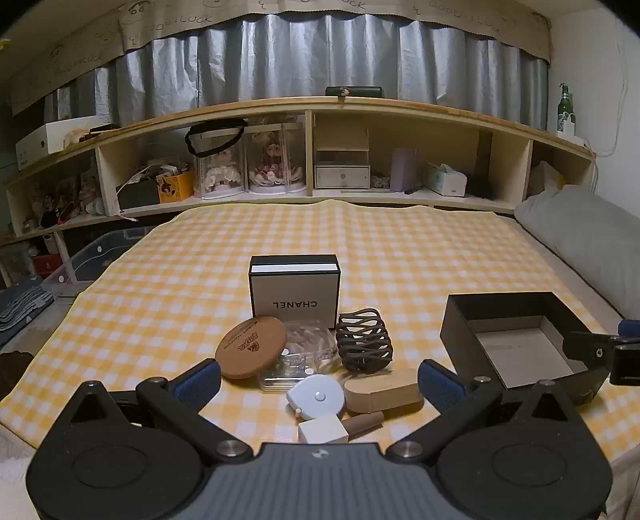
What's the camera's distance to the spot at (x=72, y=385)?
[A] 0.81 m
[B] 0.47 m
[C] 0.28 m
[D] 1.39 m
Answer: [C]
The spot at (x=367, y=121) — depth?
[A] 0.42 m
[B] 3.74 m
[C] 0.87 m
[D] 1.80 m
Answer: [C]
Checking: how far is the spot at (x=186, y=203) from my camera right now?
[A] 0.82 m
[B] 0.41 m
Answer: [A]
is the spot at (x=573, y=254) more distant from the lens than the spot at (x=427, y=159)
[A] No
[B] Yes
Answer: [A]
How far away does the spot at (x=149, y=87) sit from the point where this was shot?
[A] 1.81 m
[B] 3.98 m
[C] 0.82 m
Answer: [C]
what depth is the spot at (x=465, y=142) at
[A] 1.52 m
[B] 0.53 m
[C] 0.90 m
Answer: [C]
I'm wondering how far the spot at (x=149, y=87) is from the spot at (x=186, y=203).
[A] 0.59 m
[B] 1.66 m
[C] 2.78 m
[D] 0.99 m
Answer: [A]
